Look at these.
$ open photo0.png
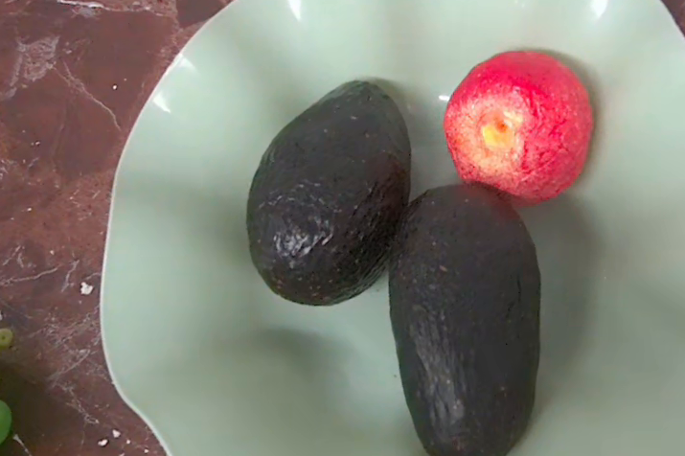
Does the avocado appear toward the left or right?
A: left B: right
B
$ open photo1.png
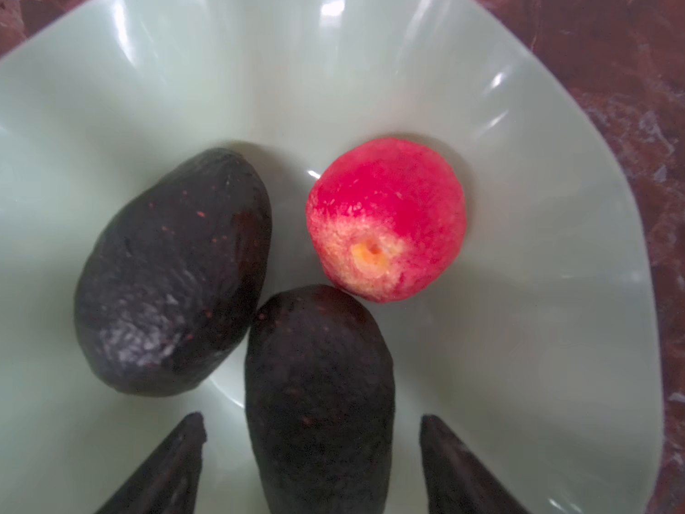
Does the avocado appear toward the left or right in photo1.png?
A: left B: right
A
